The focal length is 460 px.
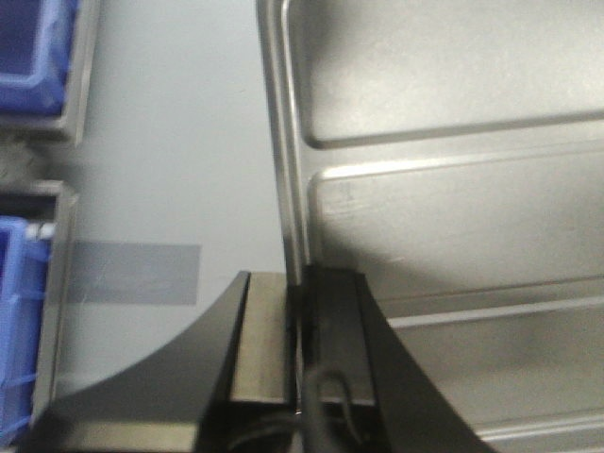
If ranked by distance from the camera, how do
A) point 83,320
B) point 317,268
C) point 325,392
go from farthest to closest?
point 83,320 → point 317,268 → point 325,392

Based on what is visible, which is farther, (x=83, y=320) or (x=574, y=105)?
(x=83, y=320)

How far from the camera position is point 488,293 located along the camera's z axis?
127 mm

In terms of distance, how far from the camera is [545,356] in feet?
0.44

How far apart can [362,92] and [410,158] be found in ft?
0.07

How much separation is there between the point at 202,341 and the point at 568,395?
0.11 m

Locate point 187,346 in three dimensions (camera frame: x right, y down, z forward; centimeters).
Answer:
(-1.7, 2.3, 7.7)

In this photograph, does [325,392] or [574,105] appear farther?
[574,105]

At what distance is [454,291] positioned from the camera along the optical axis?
0.13m

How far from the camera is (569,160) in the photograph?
0.12 metres

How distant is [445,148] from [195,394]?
3.51 inches

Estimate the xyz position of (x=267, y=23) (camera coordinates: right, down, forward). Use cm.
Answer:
(-0.5, -4.1, 10.4)

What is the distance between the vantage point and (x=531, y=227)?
0.13 meters

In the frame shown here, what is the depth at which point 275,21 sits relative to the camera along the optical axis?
0.343 feet

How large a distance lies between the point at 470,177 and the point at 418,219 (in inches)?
0.70

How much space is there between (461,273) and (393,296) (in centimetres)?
2.0

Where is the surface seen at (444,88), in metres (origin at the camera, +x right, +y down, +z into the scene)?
(0.040, -0.030, 0.122)

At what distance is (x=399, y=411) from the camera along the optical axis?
63 mm

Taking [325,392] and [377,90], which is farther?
[377,90]

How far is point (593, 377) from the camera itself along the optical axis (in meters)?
0.13

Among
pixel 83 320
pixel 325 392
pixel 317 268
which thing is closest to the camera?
pixel 325 392

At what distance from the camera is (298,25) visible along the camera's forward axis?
11.1cm
